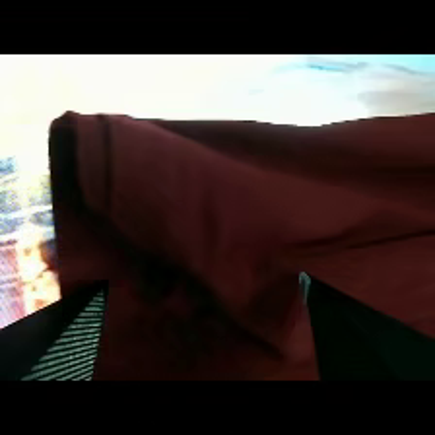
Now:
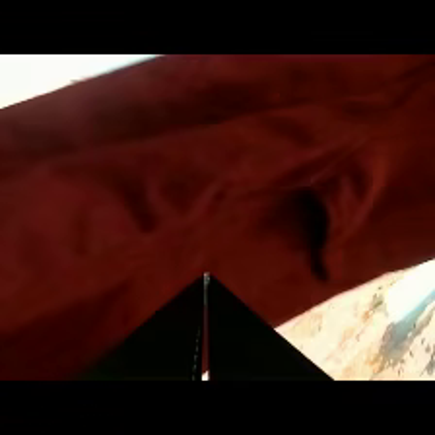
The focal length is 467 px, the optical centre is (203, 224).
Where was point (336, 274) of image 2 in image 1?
out of view
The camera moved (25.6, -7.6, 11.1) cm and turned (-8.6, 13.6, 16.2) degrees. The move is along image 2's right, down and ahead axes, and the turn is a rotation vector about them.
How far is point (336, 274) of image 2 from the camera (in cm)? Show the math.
In image 1: out of view, so can't triangulate
Depth by eye ~ 29.0 cm
